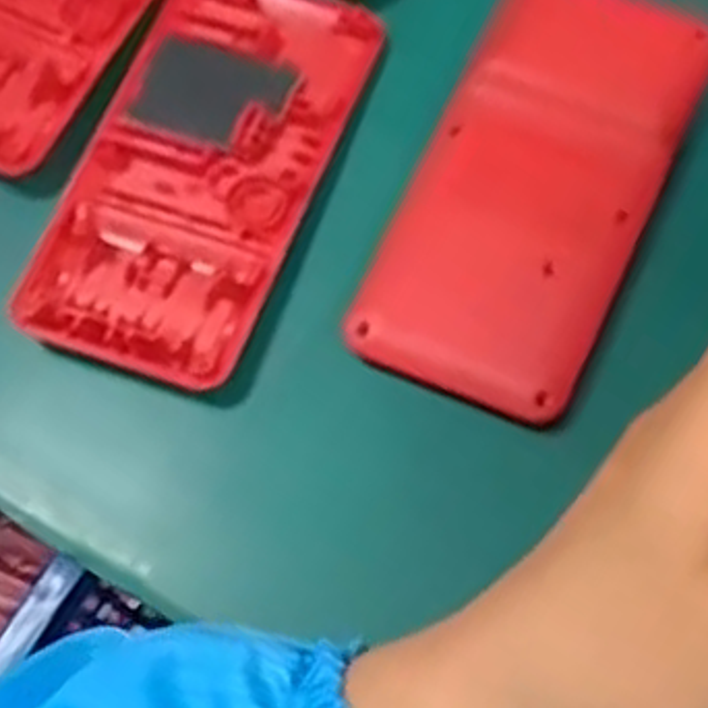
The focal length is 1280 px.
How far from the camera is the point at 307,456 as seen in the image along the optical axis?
502 mm

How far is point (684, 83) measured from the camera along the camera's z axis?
349mm

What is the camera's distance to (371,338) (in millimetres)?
334

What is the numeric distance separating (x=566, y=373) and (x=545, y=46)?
3.62 inches

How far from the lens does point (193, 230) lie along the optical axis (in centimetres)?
35.8

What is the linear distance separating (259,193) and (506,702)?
0.561 ft

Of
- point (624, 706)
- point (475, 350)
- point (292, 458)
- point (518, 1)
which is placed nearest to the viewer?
point (624, 706)

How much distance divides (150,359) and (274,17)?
109mm

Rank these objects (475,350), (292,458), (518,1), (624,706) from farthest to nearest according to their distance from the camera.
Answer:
(292,458) > (518,1) > (475,350) > (624,706)

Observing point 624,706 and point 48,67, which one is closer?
point 624,706

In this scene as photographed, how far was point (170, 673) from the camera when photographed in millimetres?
252

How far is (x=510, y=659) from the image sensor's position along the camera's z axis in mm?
236

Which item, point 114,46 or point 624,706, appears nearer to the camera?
point 624,706

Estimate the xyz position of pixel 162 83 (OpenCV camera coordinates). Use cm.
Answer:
(-5.1, -7.3, 37.4)

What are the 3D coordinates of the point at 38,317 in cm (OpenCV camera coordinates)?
(-8.0, -0.8, 34.5)

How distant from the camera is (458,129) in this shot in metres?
0.353

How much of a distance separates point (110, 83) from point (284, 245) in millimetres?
71

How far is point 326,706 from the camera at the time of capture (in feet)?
0.815

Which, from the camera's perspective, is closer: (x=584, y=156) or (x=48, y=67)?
(x=584, y=156)

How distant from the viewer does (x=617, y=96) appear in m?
0.347

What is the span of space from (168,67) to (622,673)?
0.734ft

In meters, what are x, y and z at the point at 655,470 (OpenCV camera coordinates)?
(0.056, 0.021, 0.232)
